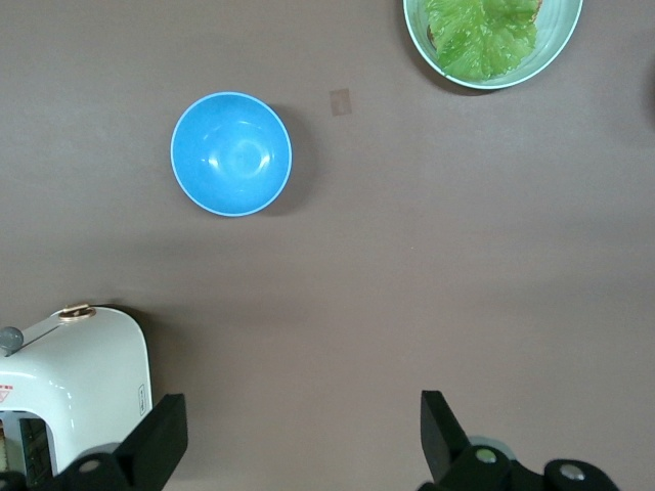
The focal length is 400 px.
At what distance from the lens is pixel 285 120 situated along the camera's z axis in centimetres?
48.6

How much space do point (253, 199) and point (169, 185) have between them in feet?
0.391

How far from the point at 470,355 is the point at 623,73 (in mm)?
397

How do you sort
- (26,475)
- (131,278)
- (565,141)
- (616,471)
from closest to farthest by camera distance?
(26,475) < (565,141) < (131,278) < (616,471)

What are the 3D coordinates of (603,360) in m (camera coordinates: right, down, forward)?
(0.375, 0.153, 0.541)

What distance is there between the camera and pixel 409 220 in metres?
0.507

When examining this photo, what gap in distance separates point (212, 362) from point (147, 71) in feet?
1.262

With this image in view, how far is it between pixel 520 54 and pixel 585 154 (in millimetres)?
155

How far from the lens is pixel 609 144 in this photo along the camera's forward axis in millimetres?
486

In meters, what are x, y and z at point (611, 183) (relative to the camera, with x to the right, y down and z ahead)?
(0.354, -0.083, 0.495)

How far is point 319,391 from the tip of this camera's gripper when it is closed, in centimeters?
41.4

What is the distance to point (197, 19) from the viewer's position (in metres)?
0.465

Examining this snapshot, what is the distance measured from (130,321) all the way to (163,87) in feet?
0.987

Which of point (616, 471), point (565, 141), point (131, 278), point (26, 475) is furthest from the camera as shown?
point (616, 471)

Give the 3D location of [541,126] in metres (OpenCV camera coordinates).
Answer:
(0.259, -0.152, 0.483)

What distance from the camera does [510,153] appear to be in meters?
0.490

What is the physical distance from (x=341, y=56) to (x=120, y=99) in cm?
27.5

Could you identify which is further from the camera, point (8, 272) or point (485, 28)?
point (8, 272)

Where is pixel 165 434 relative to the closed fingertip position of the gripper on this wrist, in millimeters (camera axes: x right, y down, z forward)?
(-45, -1, -34)

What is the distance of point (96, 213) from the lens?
0.511 m

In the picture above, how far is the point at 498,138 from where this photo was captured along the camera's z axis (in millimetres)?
486

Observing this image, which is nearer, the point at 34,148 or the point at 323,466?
the point at 34,148

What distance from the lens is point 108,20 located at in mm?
466

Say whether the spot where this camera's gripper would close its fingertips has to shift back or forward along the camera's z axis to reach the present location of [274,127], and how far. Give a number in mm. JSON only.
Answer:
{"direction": "forward", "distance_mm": 285}

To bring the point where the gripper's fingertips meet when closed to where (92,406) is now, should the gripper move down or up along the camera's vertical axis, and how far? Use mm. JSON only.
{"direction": "down", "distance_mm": 104}

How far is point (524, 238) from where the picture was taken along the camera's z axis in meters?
0.510

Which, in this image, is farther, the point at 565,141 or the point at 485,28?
the point at 565,141
